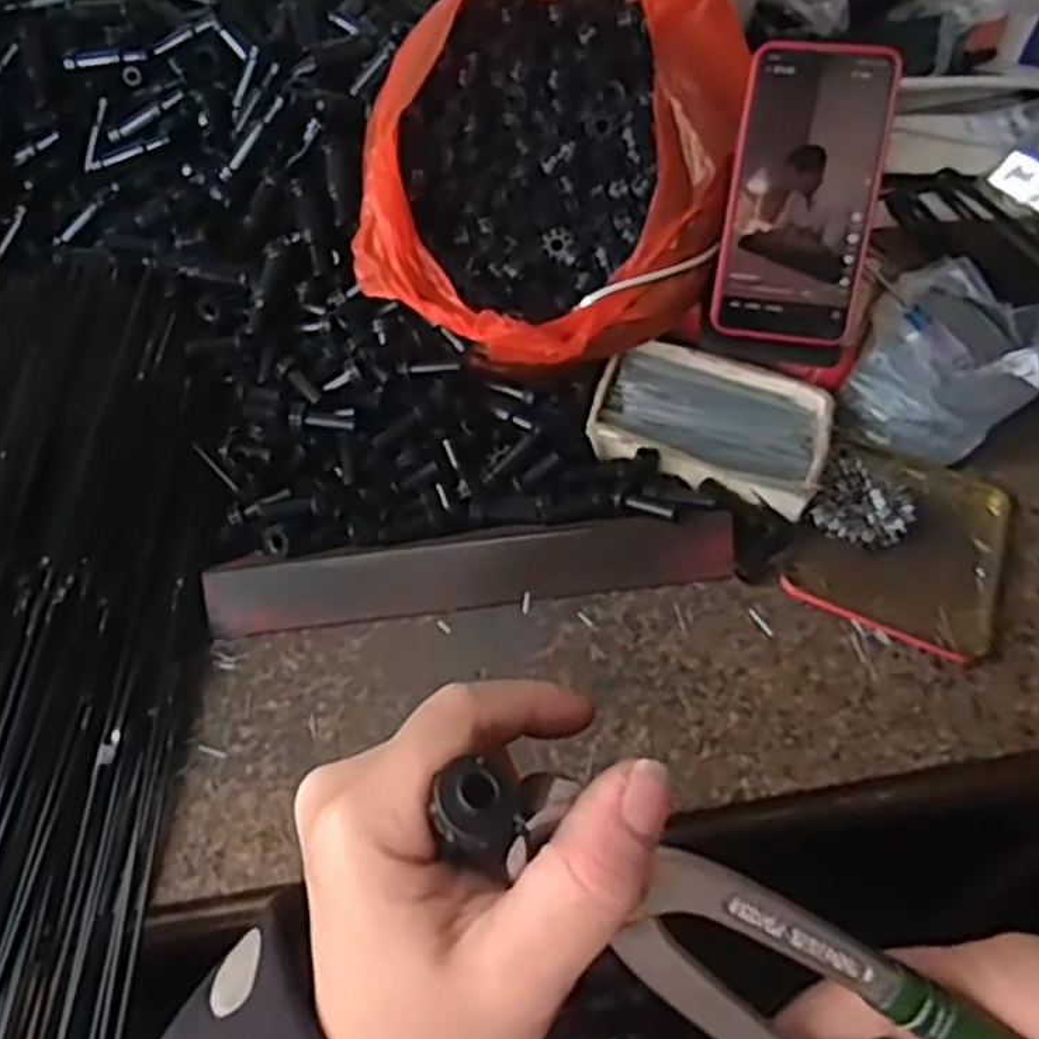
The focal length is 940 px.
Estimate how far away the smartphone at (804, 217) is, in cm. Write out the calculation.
Opposite edges: (829, 43), (779, 346)
Real span across the line of sight ~ 17.4 cm
Span in pixels = sqrt((829 - 779)**2 + (346 - 43)**2) = 307 px
Distance from the camera = focal length * real span / span in pixels = 940 * 17.4 / 307 = 53.3 cm
